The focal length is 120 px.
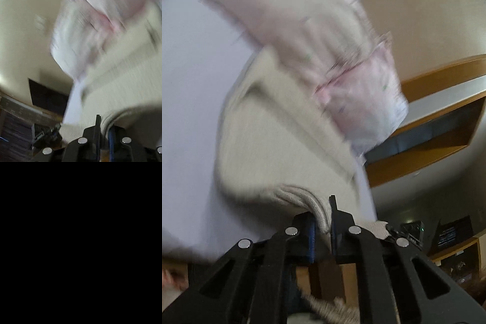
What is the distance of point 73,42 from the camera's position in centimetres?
58.0

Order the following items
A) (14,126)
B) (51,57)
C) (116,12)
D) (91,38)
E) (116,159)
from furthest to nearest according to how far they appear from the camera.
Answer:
(14,126) → (51,57) → (91,38) → (116,12) → (116,159)

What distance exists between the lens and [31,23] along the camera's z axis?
0.742 m

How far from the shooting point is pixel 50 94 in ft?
4.397

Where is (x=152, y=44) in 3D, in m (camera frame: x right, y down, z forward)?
(0.143, -0.080, 0.193)

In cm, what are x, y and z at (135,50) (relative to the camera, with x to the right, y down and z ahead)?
(13.1, -7.9, 25.4)

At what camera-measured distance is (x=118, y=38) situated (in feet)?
1.391

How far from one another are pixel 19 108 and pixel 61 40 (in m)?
3.271

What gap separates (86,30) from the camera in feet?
1.647

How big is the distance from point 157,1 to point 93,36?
322 mm

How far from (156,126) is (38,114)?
3520 millimetres

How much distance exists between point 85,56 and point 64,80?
2.320ft

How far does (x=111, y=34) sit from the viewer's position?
0.462 m

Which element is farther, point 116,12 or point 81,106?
point 81,106

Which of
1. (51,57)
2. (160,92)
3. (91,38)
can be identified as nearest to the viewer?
(160,92)

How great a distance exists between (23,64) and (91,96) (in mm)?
1149

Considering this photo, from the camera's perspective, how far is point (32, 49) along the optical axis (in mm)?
990

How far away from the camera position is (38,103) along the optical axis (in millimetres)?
1775

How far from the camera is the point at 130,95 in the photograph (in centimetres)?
19.7

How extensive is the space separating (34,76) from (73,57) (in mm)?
942

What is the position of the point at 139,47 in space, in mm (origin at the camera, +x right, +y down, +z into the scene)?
(135, -82, 237)

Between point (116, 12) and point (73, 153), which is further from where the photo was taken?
point (116, 12)

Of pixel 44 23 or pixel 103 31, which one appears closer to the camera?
pixel 103 31
